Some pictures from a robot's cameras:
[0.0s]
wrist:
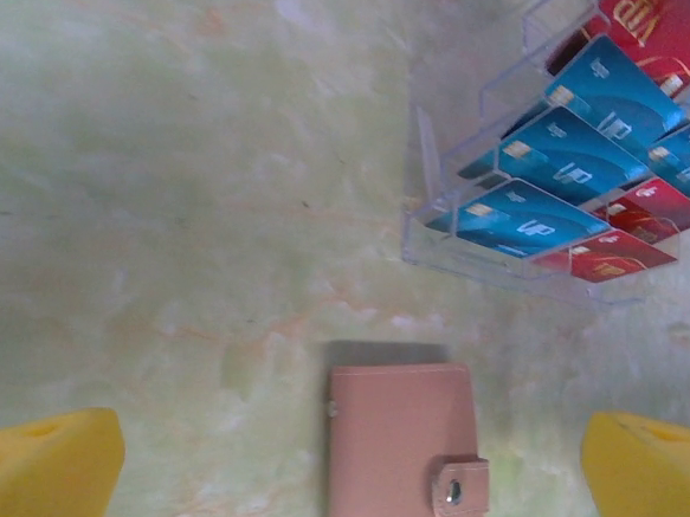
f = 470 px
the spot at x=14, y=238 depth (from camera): 13.3 cm
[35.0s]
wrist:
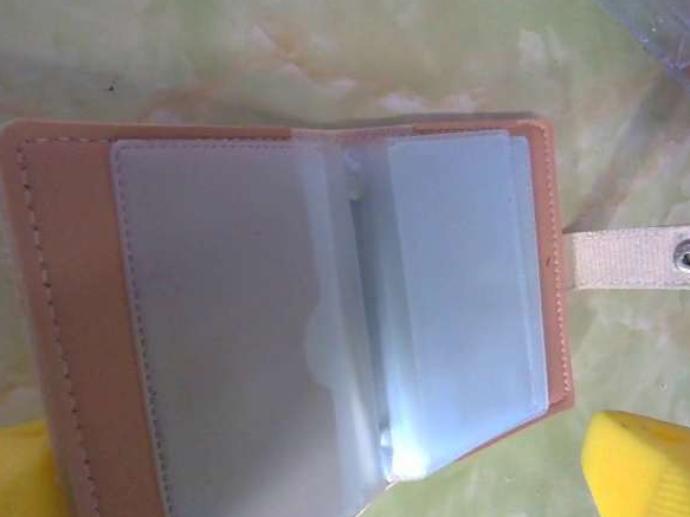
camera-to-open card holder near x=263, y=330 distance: 10.7 cm
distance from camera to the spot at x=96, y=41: 9.9 cm
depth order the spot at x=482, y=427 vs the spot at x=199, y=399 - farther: the spot at x=482, y=427
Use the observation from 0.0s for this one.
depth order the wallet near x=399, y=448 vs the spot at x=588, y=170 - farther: the spot at x=588, y=170
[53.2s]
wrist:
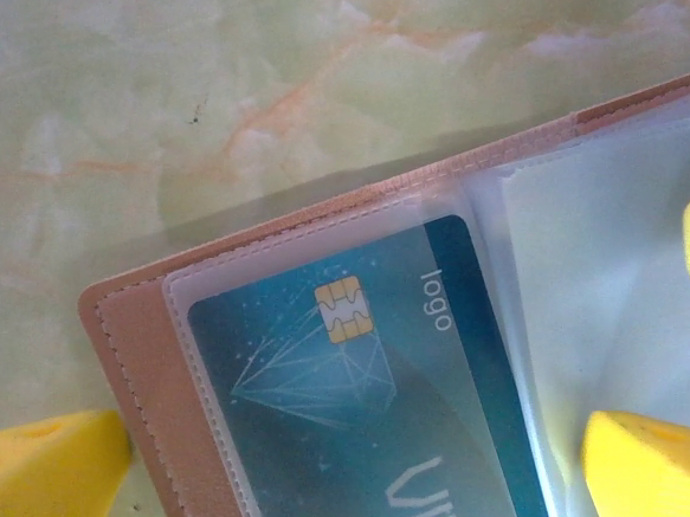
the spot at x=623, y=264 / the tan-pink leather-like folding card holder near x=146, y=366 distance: 9.7 cm
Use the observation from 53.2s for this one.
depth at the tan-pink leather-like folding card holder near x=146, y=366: 9.0 cm
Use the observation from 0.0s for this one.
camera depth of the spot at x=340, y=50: 22.0 cm
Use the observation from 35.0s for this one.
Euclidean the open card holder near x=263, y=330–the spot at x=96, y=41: 7.2 cm
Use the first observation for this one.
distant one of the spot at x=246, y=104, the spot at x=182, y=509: the spot at x=246, y=104
